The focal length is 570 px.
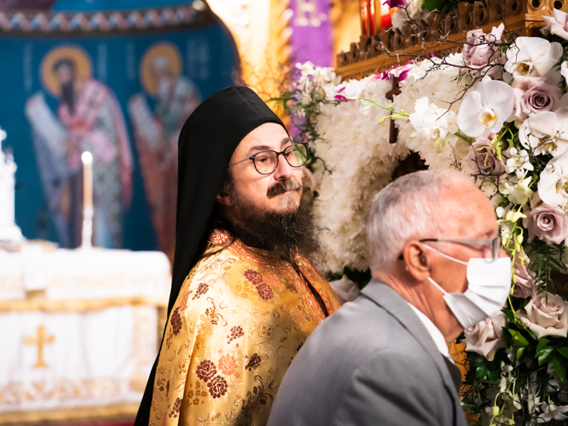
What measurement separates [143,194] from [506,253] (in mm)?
4579

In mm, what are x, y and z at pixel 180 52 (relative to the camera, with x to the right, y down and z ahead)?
(-1005, -1565, 5485)

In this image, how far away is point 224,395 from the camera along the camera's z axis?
1605 mm

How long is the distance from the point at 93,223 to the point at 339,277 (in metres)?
3.58

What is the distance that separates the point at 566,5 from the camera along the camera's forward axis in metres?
1.58

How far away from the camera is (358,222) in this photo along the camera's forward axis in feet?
7.70

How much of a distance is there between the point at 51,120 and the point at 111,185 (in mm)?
841

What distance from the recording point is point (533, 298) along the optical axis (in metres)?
1.50

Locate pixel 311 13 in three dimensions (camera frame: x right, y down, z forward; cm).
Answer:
(21, -156, 442)

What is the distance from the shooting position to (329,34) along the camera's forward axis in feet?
14.7

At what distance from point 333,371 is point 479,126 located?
74cm

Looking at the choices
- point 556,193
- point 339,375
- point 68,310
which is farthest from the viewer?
point 68,310

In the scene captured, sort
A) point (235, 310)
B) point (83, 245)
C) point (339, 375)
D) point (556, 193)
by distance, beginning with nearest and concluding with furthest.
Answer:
point (339, 375)
point (556, 193)
point (235, 310)
point (83, 245)

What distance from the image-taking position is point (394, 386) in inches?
43.4

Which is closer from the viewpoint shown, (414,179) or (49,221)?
(414,179)

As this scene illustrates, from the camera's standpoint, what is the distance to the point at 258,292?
1.77m

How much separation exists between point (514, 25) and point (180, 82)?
4339mm

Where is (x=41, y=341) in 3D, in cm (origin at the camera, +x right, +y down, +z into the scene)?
(-181, 96, 417)

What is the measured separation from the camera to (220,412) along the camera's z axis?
1.60 meters

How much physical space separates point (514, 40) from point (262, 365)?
1.15 metres

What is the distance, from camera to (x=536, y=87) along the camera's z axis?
4.78 ft

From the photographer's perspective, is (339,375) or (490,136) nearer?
(339,375)
